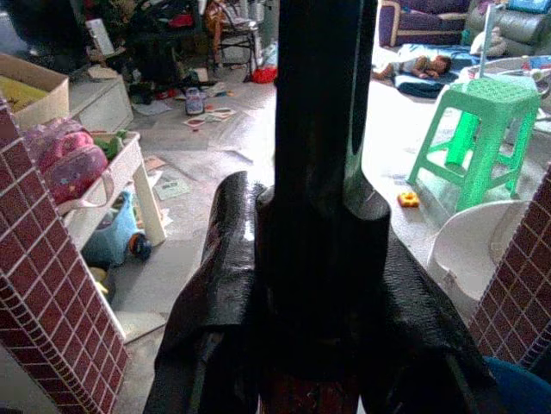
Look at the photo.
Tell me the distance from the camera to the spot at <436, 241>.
108.2 cm
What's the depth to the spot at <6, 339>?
56.4 cm
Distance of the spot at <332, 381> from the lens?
7.0 cm
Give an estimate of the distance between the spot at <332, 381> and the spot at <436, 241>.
112.3 cm
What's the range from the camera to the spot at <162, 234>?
123.0 cm
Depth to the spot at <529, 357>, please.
66.2 cm
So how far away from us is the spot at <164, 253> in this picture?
120.5 cm
